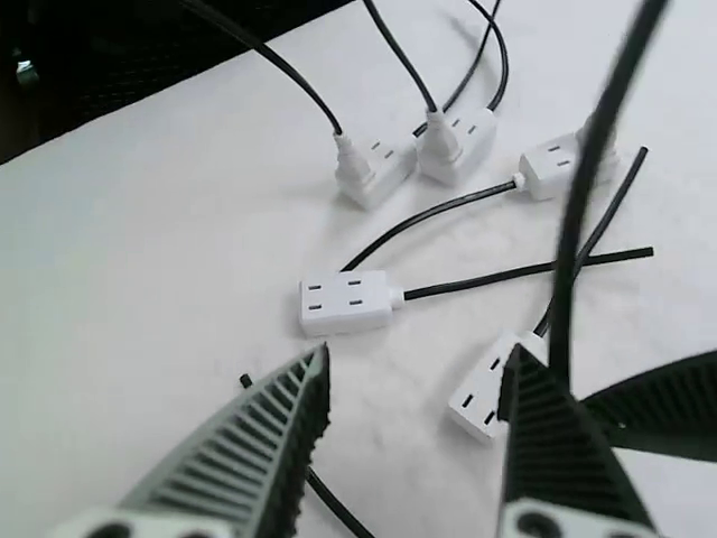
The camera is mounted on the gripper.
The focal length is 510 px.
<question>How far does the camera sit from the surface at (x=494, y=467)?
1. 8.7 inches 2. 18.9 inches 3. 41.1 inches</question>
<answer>1. 8.7 inches</answer>
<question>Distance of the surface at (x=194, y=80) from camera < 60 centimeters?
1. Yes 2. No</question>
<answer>1. Yes</answer>
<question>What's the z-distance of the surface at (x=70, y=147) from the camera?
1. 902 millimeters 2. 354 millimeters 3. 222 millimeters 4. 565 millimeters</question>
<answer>2. 354 millimeters</answer>
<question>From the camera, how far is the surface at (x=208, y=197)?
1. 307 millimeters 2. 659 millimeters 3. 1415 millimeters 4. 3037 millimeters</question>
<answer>1. 307 millimeters</answer>
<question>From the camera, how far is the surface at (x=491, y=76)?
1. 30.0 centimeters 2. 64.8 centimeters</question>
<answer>1. 30.0 centimeters</answer>
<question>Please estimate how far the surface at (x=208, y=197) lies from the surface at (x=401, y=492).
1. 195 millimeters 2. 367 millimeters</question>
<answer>1. 195 millimeters</answer>
